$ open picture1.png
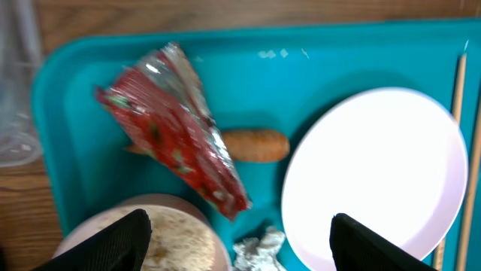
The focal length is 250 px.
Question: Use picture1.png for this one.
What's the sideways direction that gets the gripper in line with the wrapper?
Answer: left

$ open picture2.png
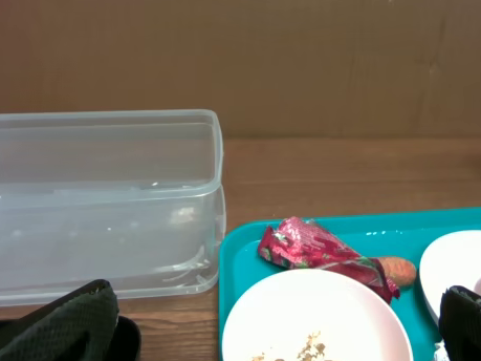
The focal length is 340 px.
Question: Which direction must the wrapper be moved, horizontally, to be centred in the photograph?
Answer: left

